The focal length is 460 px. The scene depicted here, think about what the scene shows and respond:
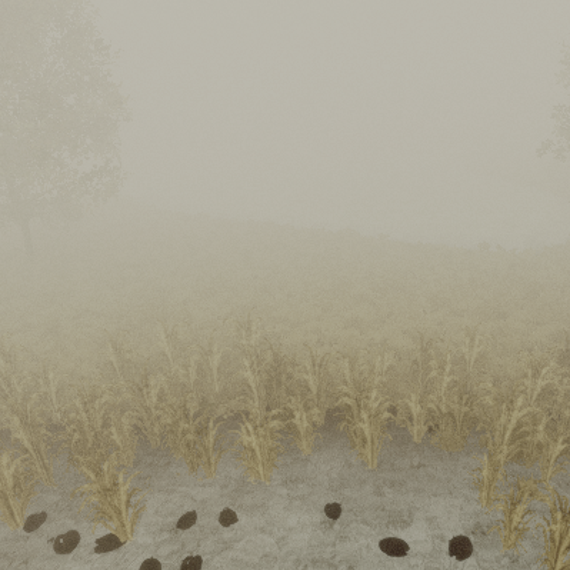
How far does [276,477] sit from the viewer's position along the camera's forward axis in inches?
338

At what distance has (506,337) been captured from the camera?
37.5ft

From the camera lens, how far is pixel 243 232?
90.2ft

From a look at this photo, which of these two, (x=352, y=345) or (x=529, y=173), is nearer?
(x=352, y=345)

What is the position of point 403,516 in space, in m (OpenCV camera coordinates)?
(2.03, 3.95, 7.40)

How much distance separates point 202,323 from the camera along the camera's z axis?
14127 millimetres

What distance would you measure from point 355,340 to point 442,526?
5983 mm

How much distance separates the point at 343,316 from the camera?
1514cm

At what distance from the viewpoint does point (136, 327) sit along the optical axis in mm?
15692

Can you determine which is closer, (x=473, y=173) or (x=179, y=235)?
(x=179, y=235)

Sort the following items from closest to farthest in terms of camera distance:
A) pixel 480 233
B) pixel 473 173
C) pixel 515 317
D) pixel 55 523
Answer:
pixel 55 523
pixel 515 317
pixel 480 233
pixel 473 173

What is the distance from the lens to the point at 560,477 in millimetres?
7715

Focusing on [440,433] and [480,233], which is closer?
[440,433]

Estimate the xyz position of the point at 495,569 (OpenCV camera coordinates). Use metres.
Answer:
(3.15, 4.27, 6.29)

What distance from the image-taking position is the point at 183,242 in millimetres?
26239

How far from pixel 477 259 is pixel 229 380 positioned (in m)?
12.9

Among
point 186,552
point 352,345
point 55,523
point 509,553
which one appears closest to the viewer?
point 509,553

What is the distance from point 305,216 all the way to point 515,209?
54.9ft

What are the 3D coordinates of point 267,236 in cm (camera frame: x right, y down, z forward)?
(-80, -260, 2532)

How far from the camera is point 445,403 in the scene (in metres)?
8.44
